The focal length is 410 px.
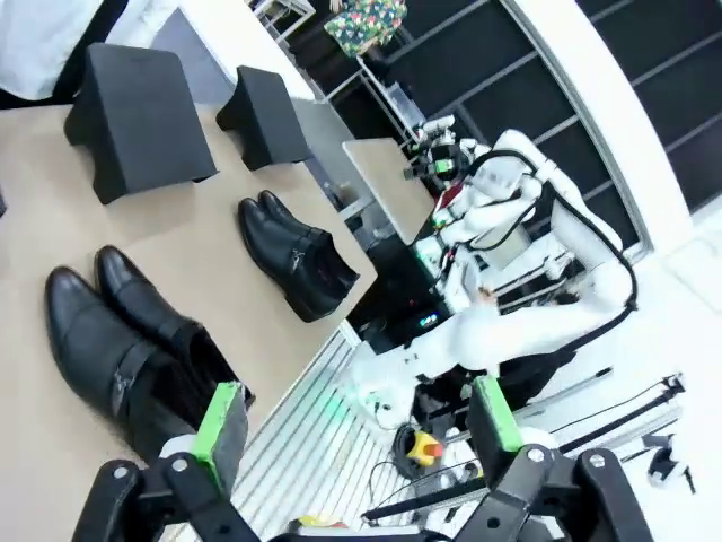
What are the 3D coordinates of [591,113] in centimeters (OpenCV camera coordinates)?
(226.7, -160.4, 334.5)

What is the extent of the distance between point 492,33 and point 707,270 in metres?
3.154

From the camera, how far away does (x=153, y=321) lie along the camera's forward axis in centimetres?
41.5

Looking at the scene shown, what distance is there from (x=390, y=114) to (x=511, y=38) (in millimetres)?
1601

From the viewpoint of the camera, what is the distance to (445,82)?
4.011 meters

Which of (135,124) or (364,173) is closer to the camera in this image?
(135,124)

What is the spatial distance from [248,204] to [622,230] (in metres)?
4.309

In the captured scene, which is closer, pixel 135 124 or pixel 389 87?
pixel 135 124

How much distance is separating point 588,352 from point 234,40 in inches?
128.19

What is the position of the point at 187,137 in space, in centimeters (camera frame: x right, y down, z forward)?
(-28.3, -22.9, 60.4)

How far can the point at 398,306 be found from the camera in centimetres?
213.0

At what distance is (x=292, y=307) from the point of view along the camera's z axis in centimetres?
76.4

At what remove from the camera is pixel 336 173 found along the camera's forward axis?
12.516 ft

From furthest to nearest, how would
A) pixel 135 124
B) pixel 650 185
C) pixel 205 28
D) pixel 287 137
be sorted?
pixel 650 185 → pixel 205 28 → pixel 287 137 → pixel 135 124

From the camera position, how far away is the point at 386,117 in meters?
4.472

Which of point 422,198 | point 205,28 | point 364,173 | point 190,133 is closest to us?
point 190,133

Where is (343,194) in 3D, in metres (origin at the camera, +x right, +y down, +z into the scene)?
(-0.096, -0.465, 2.278)

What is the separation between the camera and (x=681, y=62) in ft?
9.075

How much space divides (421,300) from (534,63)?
125.69 inches

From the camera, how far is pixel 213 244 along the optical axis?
0.663 meters

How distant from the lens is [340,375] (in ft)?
3.303

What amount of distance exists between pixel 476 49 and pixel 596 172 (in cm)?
181.7

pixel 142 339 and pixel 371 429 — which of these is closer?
pixel 142 339
